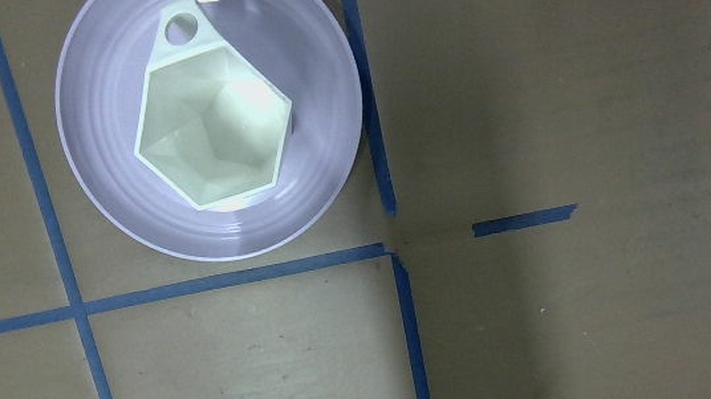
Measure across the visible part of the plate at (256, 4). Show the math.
True size: about 19.9 cm
Opposite edges: (56, 103), (361, 103)
Size in the image = 361 - 56 = 305 px
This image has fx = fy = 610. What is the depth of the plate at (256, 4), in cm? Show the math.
Distance from the camera = focal length * true size / size in the image = 610 * 19.9 / 305 = 39.8 cm
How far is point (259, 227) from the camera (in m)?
0.43
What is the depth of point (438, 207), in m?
0.43
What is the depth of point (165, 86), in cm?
33.1
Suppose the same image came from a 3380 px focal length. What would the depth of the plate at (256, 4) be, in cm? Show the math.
Distance from the camera = focal length * true size / size in the image = 3380 * 19.9 / 305 = 220.5 cm
